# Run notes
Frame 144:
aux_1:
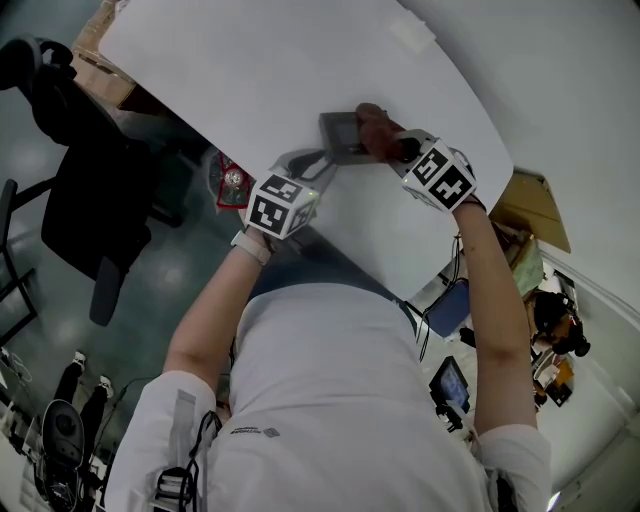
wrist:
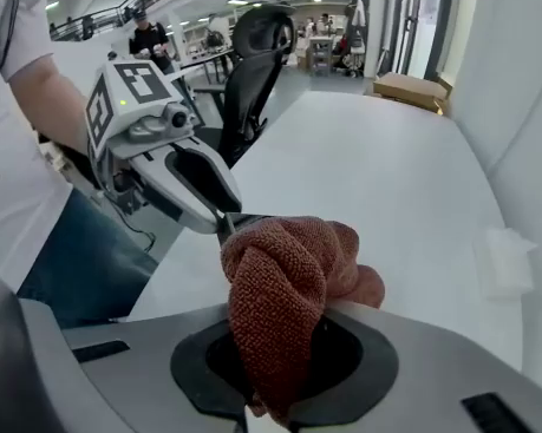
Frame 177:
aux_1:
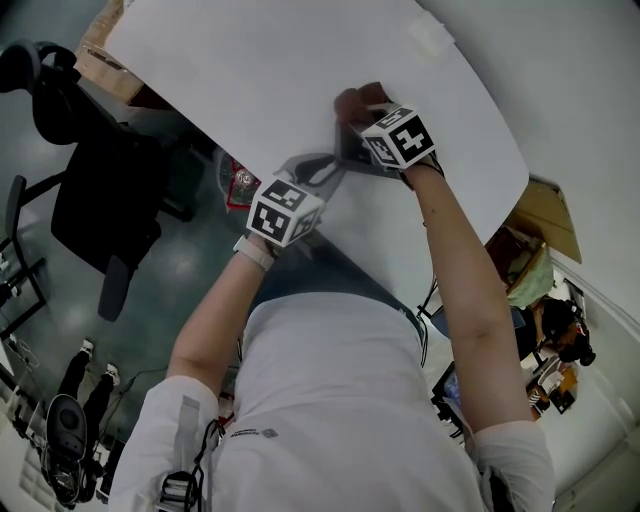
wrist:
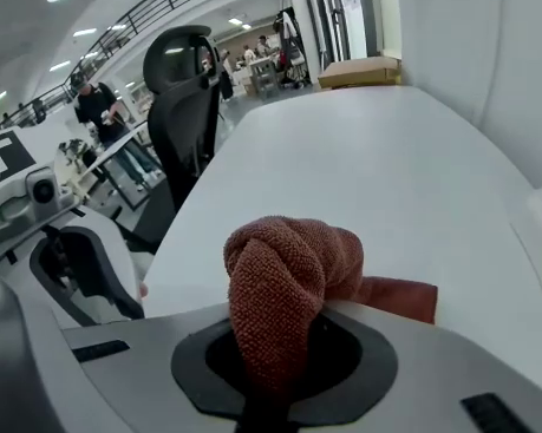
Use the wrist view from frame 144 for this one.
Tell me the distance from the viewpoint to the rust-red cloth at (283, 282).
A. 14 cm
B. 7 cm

B

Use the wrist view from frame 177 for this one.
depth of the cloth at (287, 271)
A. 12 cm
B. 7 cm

B

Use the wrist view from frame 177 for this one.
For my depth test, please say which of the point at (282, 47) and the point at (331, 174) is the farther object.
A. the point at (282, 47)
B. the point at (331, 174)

A

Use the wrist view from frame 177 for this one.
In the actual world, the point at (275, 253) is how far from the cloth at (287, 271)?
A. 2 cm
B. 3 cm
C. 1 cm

C

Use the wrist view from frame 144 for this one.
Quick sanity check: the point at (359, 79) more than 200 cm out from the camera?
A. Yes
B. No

A

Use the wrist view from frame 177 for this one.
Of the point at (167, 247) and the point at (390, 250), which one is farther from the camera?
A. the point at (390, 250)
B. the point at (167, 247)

B

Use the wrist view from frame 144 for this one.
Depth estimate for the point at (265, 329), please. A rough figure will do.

7 cm

